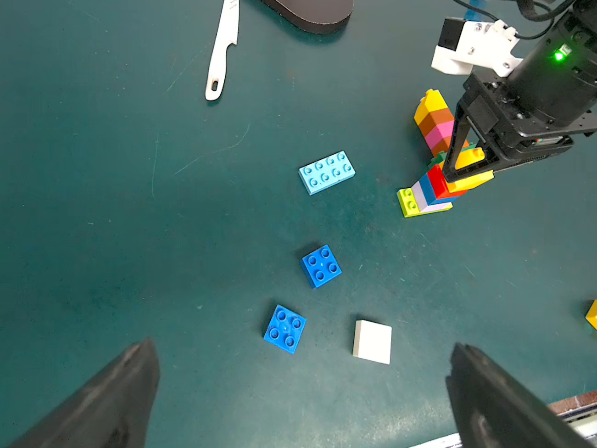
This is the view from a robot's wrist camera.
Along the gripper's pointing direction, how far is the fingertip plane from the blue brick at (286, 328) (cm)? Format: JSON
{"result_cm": 14.8}
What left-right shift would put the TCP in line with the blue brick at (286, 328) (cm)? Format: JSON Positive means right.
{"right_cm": -1.7}
